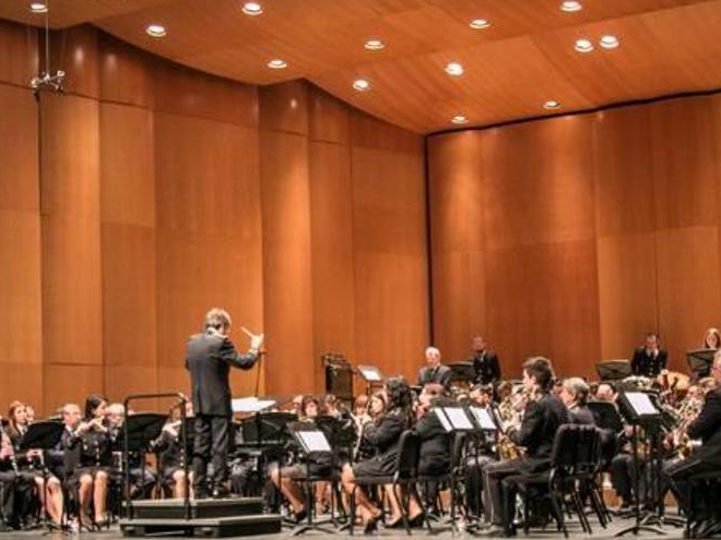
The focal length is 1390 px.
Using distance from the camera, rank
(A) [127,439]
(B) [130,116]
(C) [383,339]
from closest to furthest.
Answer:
1. (A) [127,439]
2. (B) [130,116]
3. (C) [383,339]

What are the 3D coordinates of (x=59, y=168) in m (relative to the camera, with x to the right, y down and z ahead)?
(-3.92, -1.32, 18.02)

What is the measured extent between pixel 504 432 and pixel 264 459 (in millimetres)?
3225

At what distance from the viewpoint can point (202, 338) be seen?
1166 centimetres

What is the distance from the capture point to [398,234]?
23.7 metres

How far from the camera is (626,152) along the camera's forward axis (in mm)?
22462

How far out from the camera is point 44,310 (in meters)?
17.7

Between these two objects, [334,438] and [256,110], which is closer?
[334,438]

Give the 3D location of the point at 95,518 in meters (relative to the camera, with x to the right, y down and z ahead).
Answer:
(-2.72, 2.56, 14.18)

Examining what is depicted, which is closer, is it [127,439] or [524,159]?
[127,439]

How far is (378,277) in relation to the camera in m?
23.2

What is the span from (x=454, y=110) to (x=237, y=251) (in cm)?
473

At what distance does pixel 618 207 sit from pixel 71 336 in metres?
9.31

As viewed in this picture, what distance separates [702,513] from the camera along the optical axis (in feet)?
33.9

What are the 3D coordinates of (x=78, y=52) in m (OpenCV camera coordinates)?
(-3.74, -2.88, 18.34)

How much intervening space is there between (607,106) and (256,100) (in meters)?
5.81

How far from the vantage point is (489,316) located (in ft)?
77.7

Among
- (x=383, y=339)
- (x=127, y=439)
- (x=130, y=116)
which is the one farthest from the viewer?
(x=383, y=339)

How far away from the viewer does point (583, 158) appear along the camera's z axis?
75.1ft

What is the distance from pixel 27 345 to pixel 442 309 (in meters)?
8.77

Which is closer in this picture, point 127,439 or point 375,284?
point 127,439

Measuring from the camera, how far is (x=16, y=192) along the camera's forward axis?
57.3 feet

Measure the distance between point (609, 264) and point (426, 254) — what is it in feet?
11.0
